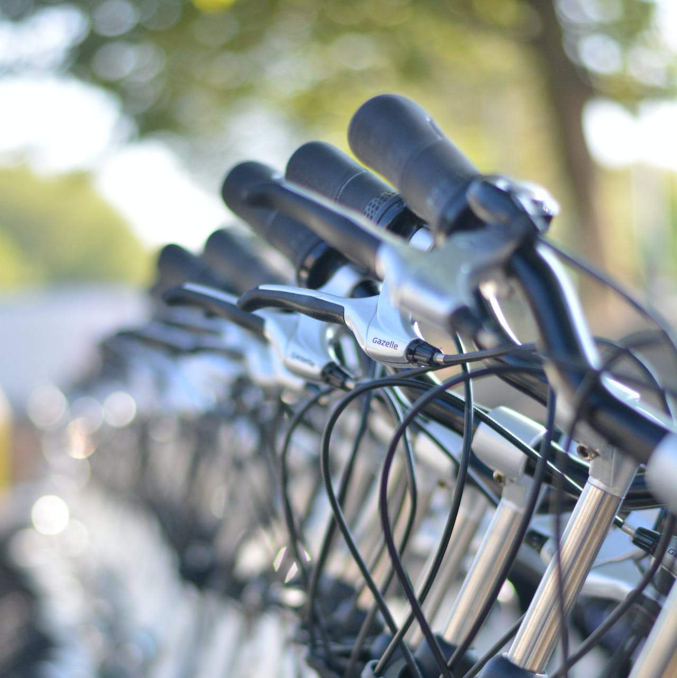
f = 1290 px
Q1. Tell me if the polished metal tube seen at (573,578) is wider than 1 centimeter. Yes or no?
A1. yes

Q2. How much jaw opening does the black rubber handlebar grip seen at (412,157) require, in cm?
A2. 4.2 centimeters

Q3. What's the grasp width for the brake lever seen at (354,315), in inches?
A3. 1.5 inches

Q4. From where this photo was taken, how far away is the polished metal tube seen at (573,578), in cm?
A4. 74.6 centimeters

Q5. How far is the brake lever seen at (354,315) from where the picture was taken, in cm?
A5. 82.6 centimeters

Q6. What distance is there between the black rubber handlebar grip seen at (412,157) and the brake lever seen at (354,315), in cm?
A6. 12.1 centimeters

